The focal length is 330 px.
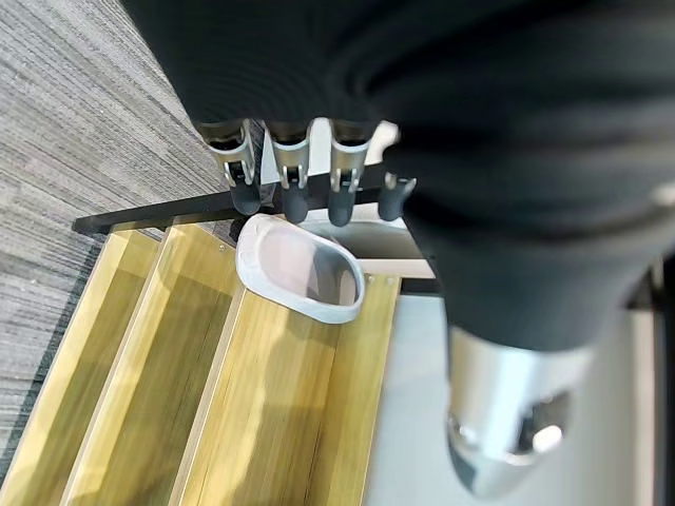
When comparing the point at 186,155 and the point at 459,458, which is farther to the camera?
the point at 186,155

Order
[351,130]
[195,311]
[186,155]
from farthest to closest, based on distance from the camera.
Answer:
[186,155] > [195,311] > [351,130]

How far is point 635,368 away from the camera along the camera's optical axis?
302 mm

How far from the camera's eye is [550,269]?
4.9cm

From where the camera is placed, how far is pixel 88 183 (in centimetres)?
56.4

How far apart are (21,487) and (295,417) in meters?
0.410

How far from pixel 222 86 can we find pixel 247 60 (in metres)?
0.011

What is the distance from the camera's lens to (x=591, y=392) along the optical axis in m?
0.323

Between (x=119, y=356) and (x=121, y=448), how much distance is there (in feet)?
0.361

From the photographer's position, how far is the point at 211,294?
1.568ft

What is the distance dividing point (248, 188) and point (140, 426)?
0.396 metres

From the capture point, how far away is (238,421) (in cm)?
33.0

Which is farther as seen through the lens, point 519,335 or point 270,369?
point 270,369

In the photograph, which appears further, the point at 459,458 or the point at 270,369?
the point at 270,369

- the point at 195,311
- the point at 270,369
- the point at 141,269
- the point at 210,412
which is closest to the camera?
the point at 210,412

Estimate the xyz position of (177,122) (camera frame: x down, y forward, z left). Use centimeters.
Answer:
(-31.3, 68.3, 34.4)

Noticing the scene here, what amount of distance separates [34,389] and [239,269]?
496 mm

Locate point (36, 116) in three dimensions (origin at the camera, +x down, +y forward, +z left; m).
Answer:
(-0.245, 0.505, 0.478)

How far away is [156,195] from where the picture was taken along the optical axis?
2.161ft

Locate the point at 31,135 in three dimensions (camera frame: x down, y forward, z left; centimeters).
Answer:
(-21.3, 50.1, 48.3)

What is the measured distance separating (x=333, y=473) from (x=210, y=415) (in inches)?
7.40

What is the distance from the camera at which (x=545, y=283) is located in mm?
49

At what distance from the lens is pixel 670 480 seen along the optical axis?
0.838 ft
